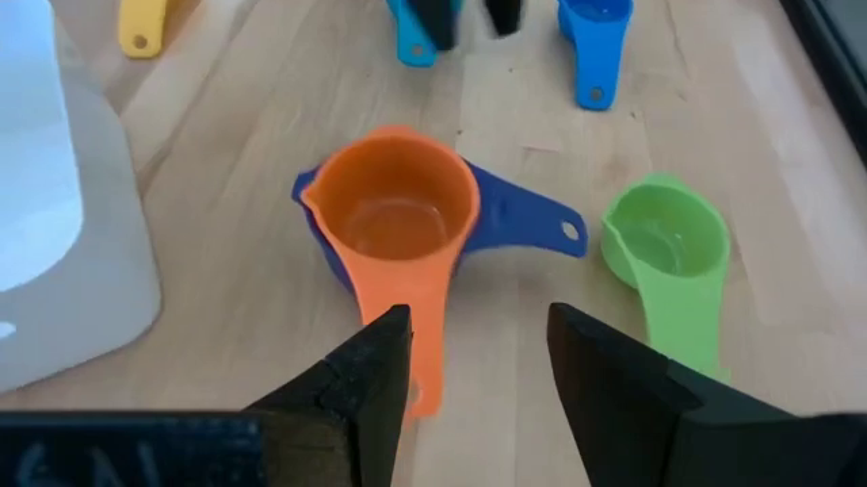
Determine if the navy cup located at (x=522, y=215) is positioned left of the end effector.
no

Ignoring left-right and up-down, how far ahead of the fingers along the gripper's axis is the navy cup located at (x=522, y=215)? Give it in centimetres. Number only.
11.8

